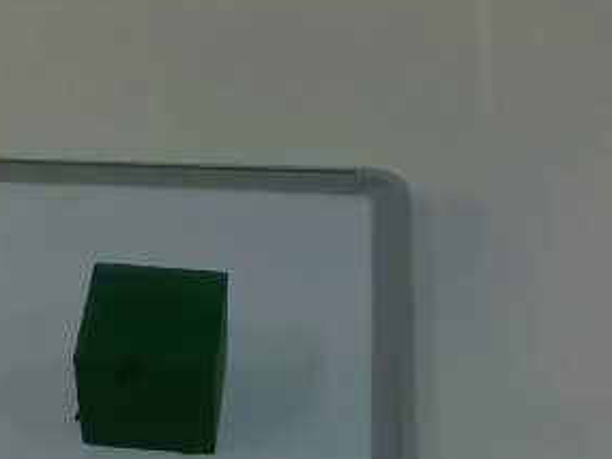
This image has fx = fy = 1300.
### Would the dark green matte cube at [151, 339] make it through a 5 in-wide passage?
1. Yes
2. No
1

